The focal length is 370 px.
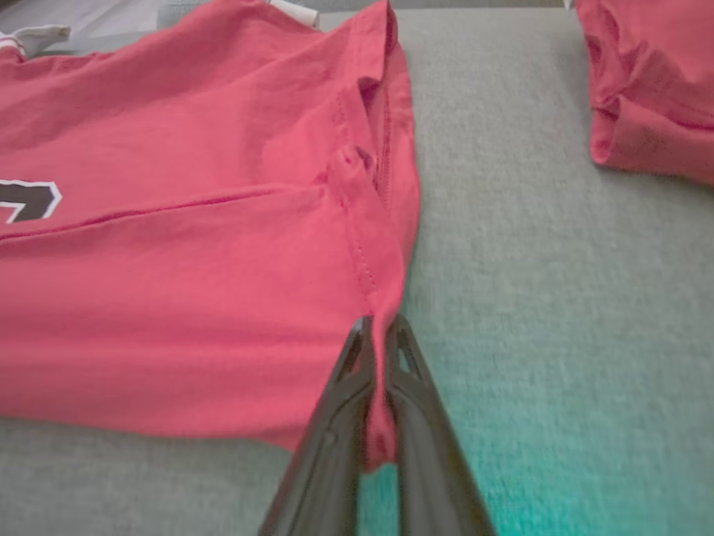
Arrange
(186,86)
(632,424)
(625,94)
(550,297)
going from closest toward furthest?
(632,424) < (550,297) < (625,94) < (186,86)

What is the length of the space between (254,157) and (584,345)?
0.139 meters

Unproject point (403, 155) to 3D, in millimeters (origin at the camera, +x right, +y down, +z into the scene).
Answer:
(19, -45, 149)

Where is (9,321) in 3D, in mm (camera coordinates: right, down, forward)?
(-108, 16, 114)

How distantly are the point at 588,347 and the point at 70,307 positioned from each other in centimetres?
15.8

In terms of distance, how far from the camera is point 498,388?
99mm

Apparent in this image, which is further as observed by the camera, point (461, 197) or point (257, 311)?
point (461, 197)

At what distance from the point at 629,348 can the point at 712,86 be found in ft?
0.350

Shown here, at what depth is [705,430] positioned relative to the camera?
87 mm

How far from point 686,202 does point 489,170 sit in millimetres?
75

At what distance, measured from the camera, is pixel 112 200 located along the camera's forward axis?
146 mm

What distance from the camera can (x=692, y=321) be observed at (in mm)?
105

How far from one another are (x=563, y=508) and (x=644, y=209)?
11.2 cm

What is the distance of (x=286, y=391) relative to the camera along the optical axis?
98mm

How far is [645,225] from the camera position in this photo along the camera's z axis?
12.8 cm

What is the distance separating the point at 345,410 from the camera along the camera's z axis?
0.233ft

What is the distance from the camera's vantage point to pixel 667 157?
0.131m

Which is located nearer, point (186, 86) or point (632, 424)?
point (632, 424)

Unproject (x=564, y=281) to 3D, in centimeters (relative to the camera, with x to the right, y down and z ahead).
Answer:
(6.8, 0.4, 11.7)

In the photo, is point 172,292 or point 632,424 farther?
point 172,292

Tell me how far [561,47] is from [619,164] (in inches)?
4.76

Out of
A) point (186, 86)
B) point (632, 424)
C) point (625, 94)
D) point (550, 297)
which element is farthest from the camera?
point (186, 86)

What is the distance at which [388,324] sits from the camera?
0.096 meters
